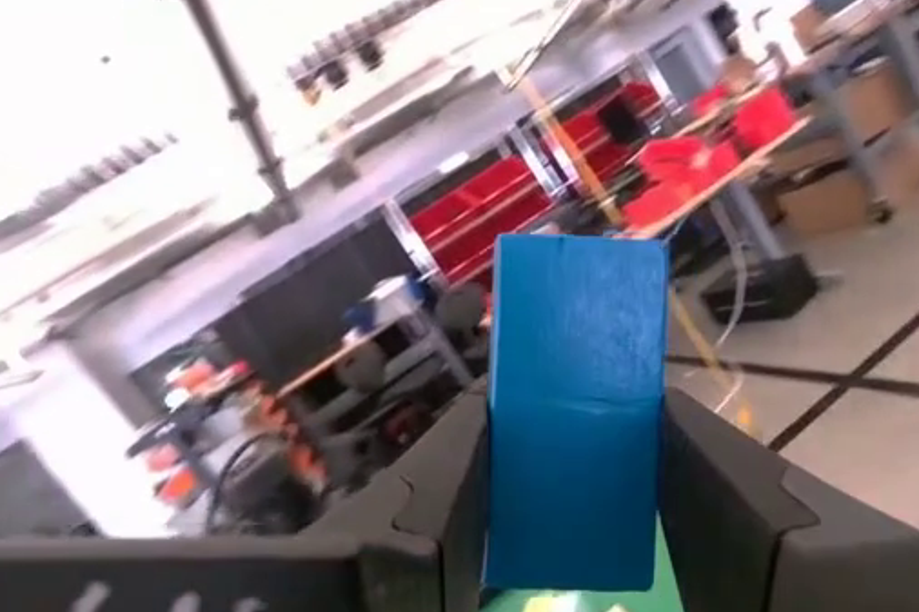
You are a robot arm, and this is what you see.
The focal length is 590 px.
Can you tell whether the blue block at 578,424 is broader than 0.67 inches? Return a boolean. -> true
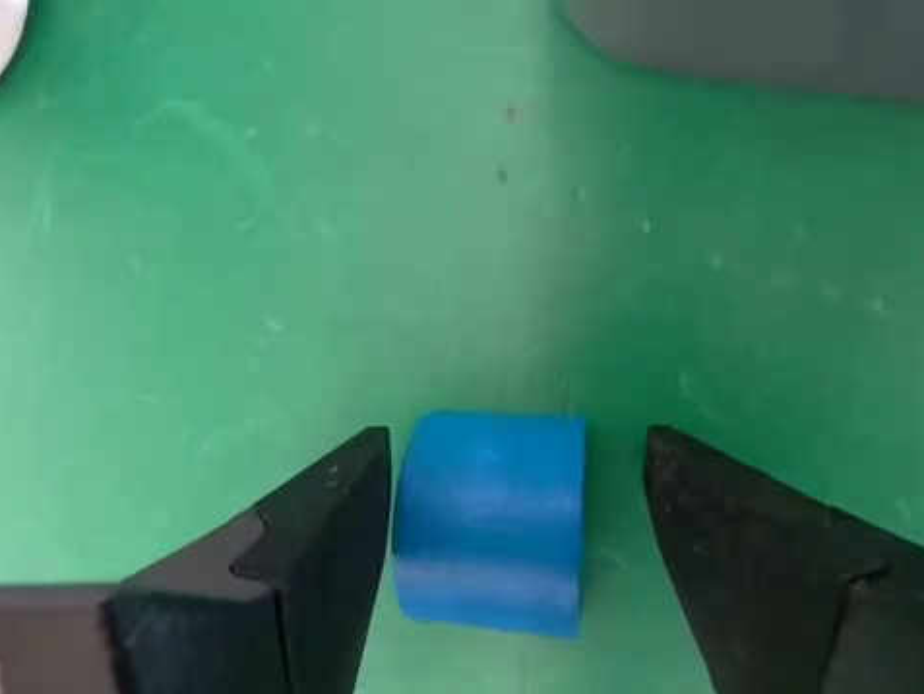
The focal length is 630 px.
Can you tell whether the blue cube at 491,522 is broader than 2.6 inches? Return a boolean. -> false
